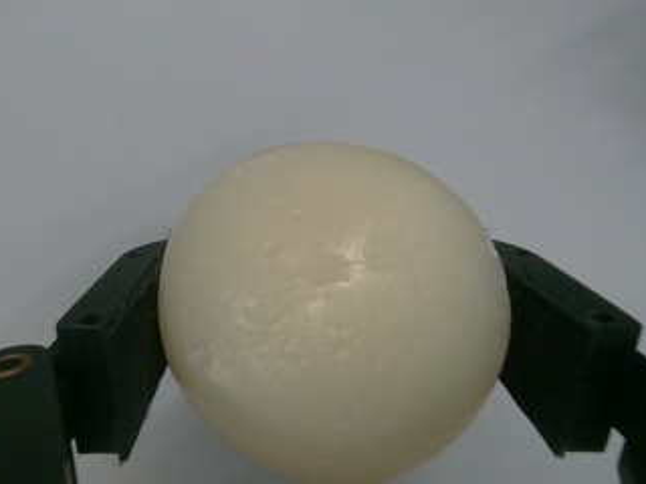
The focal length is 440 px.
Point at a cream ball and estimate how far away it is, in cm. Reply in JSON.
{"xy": [334, 303], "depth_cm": 6.8}
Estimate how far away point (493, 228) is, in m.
0.183
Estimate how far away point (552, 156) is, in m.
0.204
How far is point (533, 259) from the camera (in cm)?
8.7
